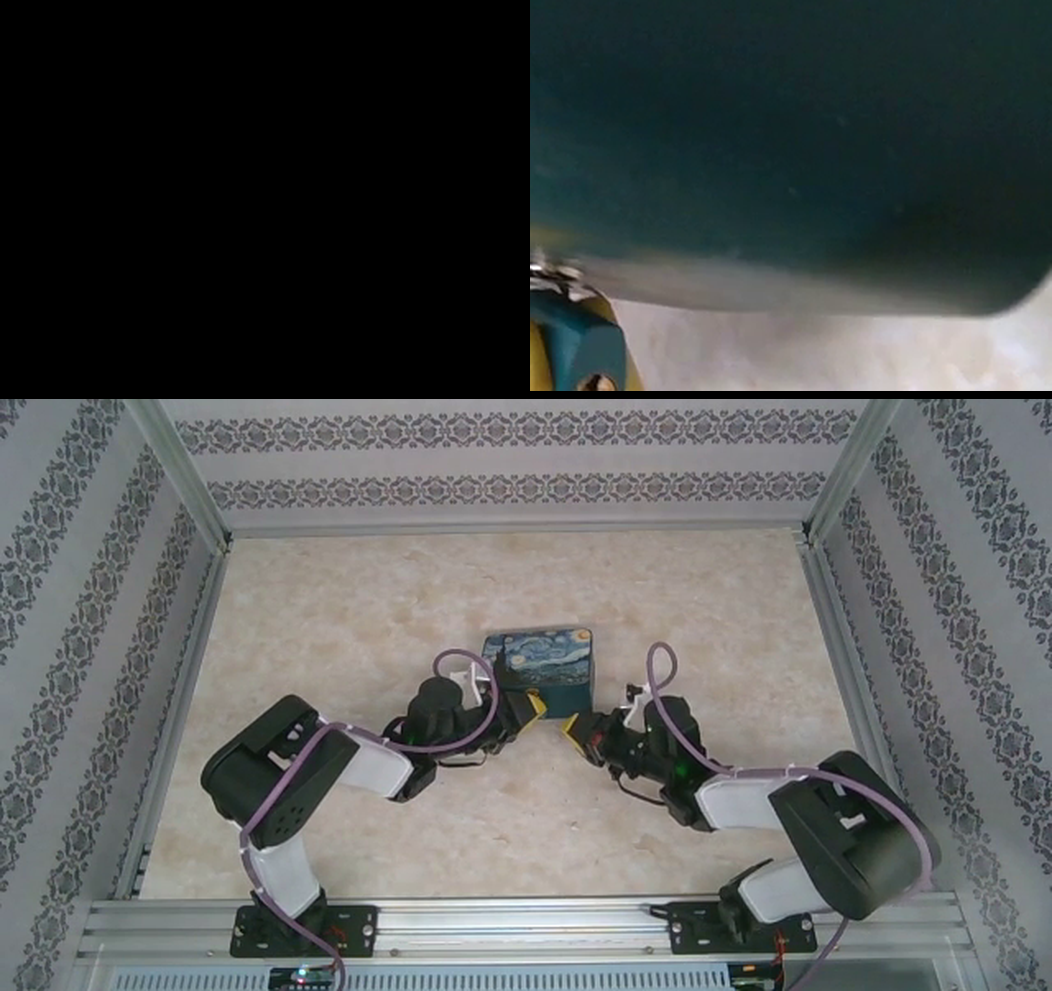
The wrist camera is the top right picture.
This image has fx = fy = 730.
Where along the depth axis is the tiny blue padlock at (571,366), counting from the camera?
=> 10.8 cm.
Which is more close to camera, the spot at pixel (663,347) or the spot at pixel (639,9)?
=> The spot at pixel (639,9).
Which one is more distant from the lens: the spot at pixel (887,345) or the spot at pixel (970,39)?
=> The spot at pixel (887,345).
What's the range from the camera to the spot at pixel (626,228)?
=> 6.0 cm.
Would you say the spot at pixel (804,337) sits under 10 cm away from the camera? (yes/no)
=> No.
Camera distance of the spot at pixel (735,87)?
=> 5.6 cm.
